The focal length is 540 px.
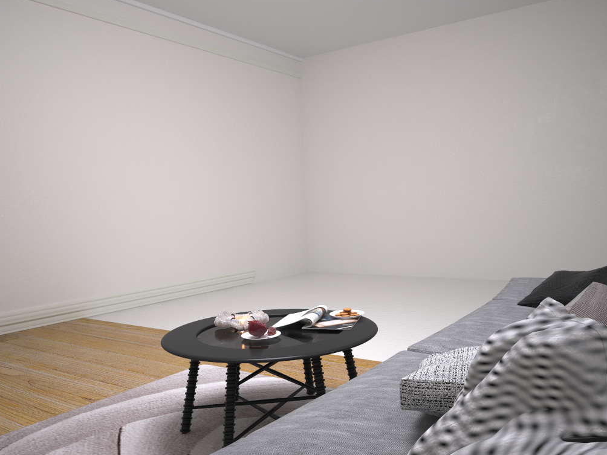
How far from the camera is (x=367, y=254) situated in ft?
24.8

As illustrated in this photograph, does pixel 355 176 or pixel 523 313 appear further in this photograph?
pixel 355 176

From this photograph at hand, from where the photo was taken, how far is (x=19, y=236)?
4765mm

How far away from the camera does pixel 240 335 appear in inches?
91.7

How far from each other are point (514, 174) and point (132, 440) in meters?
5.36

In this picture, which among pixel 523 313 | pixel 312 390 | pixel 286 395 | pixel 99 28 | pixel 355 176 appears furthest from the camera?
pixel 355 176

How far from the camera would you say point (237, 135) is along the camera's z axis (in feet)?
22.8

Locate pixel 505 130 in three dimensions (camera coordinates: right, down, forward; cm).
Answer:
(242, -117, 632)

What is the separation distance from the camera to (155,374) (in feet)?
10.8

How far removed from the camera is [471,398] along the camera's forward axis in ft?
1.97

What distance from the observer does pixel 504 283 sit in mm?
6212

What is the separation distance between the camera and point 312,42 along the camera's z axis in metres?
7.28

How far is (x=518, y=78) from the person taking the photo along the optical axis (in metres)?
6.21

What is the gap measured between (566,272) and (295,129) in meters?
5.79

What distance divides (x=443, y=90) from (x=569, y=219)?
221 centimetres

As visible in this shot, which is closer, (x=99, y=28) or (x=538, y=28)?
(x=99, y=28)

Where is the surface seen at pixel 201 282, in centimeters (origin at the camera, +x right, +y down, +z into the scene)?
(-121, 65, 640)

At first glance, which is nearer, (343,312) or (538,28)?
(343,312)

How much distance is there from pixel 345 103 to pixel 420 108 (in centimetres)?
117

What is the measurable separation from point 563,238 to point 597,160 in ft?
3.09

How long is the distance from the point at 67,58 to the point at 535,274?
18.1ft

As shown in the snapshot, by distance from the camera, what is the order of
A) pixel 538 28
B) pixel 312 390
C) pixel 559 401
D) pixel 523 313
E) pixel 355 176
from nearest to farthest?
pixel 559 401 → pixel 312 390 → pixel 523 313 → pixel 538 28 → pixel 355 176

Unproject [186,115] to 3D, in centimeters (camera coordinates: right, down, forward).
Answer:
(-136, -131, 629)
